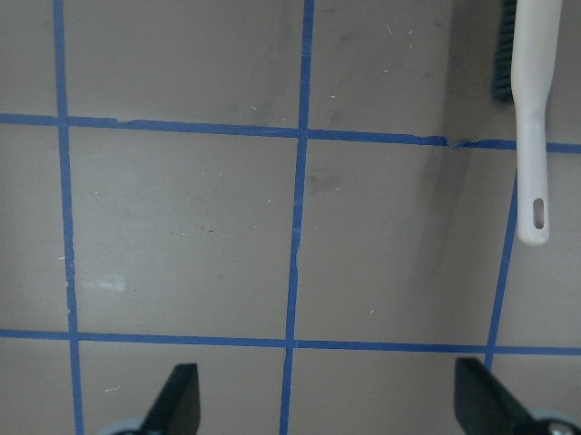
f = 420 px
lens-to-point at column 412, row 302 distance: 0.48 m
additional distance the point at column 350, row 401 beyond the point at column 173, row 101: 0.08 m
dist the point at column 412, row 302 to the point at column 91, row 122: 0.39 m
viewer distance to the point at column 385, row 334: 0.49 m
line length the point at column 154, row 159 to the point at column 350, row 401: 0.36 m
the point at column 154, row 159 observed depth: 0.44 m
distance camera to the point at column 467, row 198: 0.46 m
